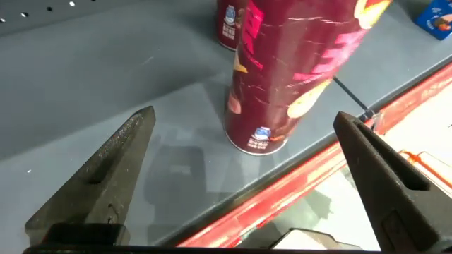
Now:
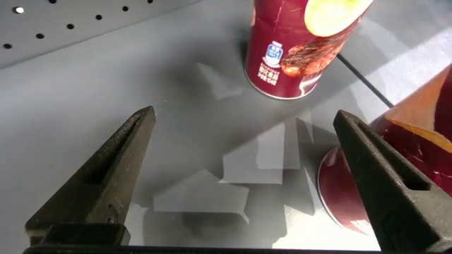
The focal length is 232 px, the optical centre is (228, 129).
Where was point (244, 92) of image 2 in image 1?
[214, 47]
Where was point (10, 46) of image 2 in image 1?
[52, 9]
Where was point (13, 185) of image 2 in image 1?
[57, 92]
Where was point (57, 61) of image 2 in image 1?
[83, 22]
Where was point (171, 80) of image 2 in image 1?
[163, 37]
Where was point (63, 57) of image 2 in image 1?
[87, 20]
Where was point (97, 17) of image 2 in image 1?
out of view
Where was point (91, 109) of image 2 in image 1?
[108, 51]
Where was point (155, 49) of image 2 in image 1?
[152, 18]
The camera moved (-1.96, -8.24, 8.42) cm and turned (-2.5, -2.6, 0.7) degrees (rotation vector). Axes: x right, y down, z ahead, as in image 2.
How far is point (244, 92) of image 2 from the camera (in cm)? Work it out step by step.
In image 1: (214, 47)
Lens distortion: small
Corrected for the turn = (214, 47) rotated by (2.5, 2.6, -0.7) degrees = (223, 36)
Parallax in y = 36 − 92 = -56 px
Pixels from centre = 36 − 129 = -93 px
Depth = (focal length × move down − pixels from centre × move ahead) ÷ parallax = (232 × (-8.24) − (-93) × 8.42) ÷ (-56) = (-1911.68 − (-783.06)) ÷ (-56) = -1128.62 ÷ (-56) = 20.2 cm
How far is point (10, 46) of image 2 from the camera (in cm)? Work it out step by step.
In image 1: (52, 9)
Lens distortion: too large to triangulate
Depth ≈ 18.5 cm
